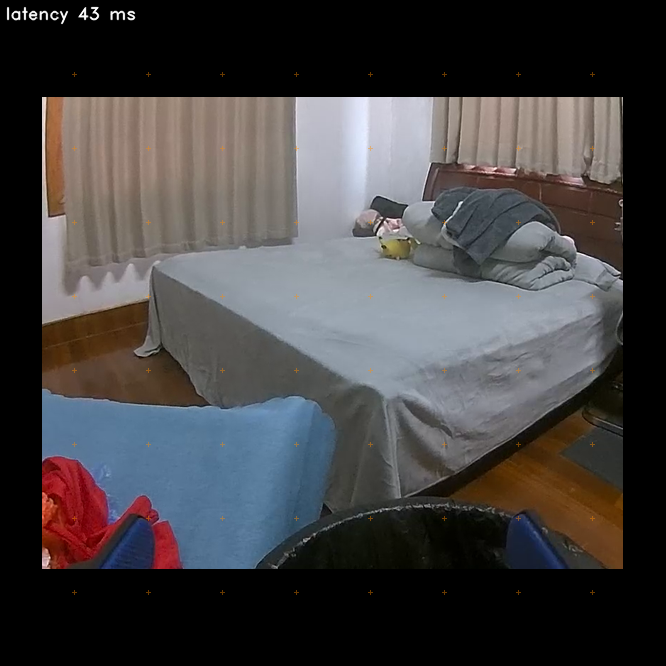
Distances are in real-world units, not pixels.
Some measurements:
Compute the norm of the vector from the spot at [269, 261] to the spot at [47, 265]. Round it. I'd say 140 cm.
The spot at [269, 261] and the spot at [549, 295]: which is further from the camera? The spot at [269, 261] is farther.
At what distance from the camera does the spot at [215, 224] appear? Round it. The camera is 271 cm from the spot at [215, 224].
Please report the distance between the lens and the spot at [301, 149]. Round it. 299 cm from the camera.
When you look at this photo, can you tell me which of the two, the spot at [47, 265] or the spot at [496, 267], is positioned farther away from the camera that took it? My answer is the spot at [47, 265].
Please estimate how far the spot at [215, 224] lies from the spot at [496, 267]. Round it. Straight line: 179 cm.
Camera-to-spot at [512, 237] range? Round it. About 167 cm.
